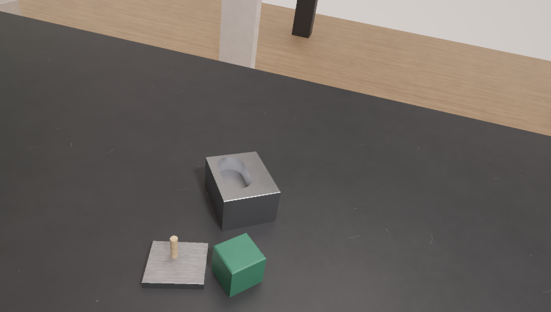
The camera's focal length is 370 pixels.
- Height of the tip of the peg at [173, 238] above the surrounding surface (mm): 27
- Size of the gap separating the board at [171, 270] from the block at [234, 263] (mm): 6
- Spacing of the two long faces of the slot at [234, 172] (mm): 36
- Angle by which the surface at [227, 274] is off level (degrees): 90
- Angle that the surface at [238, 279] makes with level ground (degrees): 90
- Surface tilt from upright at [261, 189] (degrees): 90
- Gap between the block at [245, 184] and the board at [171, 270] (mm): 30
